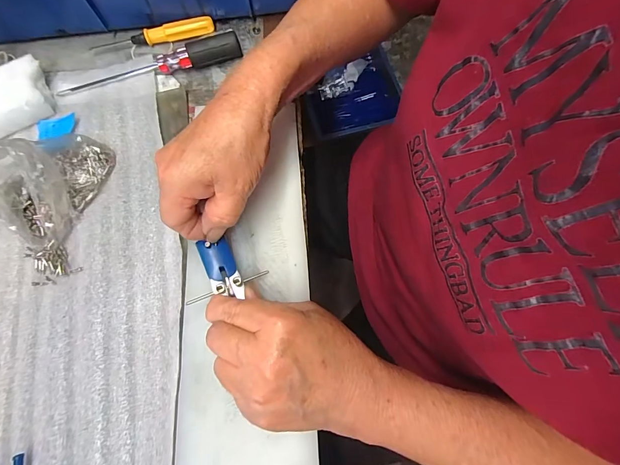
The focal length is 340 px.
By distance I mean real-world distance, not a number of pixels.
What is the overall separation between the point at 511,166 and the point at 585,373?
101 mm

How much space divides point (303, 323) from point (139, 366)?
0.438ft

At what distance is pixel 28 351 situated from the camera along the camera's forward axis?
9.77 inches

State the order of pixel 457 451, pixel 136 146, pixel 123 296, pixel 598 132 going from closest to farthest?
1. pixel 598 132
2. pixel 457 451
3. pixel 123 296
4. pixel 136 146

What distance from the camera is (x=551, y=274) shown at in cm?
16.1

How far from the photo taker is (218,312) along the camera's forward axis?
8.67 inches

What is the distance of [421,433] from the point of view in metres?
0.20

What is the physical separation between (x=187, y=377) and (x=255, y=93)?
0.19 metres

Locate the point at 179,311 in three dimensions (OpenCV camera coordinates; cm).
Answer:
(-9.5, 5.7, 24.8)

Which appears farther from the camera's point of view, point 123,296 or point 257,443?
point 123,296

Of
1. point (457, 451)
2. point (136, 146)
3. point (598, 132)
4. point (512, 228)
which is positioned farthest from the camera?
point (136, 146)

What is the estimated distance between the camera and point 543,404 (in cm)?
18.7

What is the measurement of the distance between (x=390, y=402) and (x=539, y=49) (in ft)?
0.64

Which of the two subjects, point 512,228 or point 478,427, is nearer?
point 512,228

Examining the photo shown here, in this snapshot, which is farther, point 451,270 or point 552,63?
point 451,270

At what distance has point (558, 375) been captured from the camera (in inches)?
6.72

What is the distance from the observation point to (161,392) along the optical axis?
0.24 m

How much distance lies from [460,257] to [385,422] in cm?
10.6

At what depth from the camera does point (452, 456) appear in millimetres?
201

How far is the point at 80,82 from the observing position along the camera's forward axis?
31.9 centimetres

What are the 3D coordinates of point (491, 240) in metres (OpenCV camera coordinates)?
(0.096, 0.004, 0.180)

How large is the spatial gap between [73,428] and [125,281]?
100 millimetres

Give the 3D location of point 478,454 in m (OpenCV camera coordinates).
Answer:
(0.095, 0.125, 0.199)
